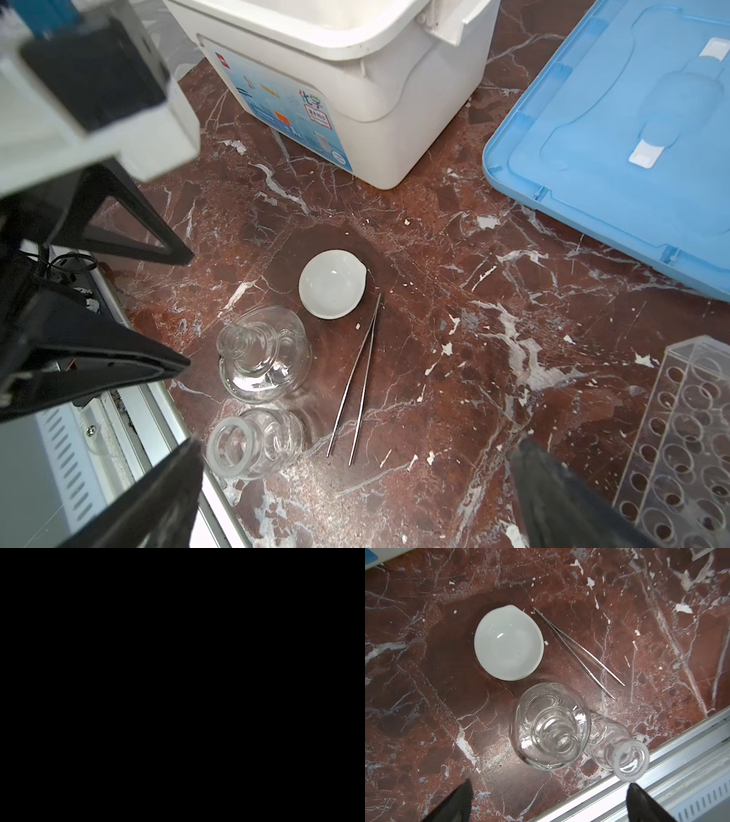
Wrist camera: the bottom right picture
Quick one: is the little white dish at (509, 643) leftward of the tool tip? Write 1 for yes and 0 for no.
1

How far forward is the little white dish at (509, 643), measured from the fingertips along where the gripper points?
Looks like 125 millimeters.

